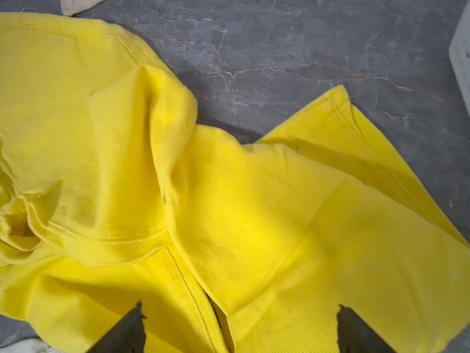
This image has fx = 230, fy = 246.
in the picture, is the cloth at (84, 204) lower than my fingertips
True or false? false
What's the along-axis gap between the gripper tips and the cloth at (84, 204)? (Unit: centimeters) 13.3
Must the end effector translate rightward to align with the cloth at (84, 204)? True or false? false
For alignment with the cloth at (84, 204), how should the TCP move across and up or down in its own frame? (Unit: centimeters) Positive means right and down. -15.0, 2.2
